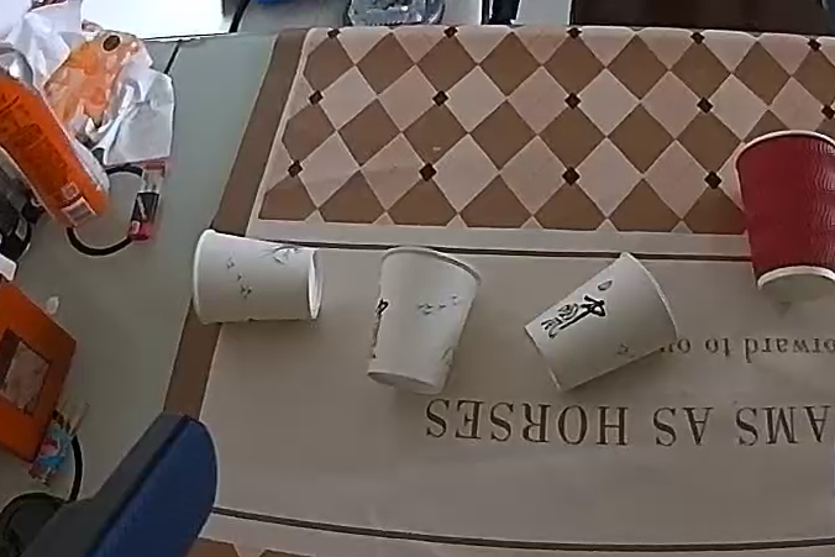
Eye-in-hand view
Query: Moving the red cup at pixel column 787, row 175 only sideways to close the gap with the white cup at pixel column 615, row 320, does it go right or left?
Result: Left
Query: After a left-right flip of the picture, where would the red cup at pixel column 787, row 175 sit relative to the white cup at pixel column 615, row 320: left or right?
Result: Left
